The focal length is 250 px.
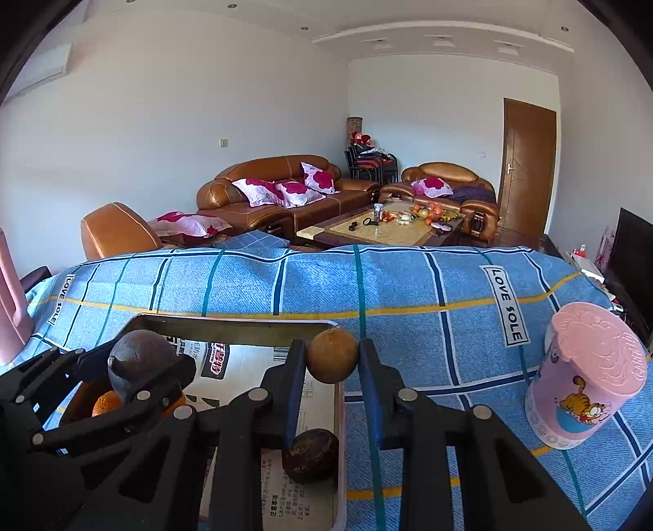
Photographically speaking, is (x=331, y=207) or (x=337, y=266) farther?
(x=331, y=207)

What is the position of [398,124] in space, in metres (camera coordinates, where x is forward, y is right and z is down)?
(3.411, 1.139, -2.560)

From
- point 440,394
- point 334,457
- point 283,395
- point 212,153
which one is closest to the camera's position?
point 283,395

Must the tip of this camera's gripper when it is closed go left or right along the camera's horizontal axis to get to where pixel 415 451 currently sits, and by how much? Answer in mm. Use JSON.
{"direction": "right", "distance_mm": 21}

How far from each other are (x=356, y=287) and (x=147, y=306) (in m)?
0.24

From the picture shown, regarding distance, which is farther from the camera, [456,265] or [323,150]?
[323,150]

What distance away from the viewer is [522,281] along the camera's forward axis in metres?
0.23

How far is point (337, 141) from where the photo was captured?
366.4 centimetres

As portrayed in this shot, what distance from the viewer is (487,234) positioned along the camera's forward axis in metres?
2.47

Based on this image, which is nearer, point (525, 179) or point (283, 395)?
point (283, 395)

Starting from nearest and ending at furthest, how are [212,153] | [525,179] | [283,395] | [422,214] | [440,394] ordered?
[283,395]
[440,394]
[422,214]
[212,153]
[525,179]

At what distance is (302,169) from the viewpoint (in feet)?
9.24

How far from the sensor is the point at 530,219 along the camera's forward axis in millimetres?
2918

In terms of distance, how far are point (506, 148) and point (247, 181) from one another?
3.65m

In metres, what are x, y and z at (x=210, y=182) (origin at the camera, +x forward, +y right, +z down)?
(2.153, -1.176, -0.978)

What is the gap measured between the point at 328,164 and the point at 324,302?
3.44 m

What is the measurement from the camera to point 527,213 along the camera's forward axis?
2.91 m

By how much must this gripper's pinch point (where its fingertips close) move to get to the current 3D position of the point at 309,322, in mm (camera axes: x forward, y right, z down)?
(60, -16, -5)

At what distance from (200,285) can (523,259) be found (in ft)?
1.27

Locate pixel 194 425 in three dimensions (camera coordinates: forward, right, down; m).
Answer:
(0.060, -0.042, 0.044)

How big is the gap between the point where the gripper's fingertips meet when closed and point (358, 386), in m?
0.08

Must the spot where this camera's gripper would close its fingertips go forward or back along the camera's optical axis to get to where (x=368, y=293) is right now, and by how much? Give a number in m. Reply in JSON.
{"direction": "forward", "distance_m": 0.102}

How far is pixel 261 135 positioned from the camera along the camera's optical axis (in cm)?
255.4

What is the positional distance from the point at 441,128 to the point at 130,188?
4.12m

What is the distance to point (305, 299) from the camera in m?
0.23

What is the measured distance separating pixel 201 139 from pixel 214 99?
48.8 cm

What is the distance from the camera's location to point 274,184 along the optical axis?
2.28 m
